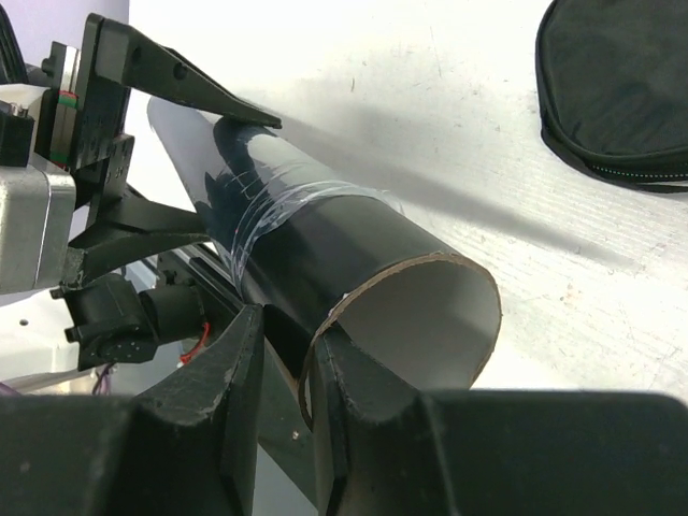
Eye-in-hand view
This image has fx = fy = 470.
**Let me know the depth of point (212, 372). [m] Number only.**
0.087

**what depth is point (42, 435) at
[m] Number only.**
0.030

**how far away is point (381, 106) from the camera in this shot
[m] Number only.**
0.316

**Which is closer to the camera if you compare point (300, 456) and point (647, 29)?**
point (647, 29)

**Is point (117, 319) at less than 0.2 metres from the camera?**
Nope.

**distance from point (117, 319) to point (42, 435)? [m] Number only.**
0.426

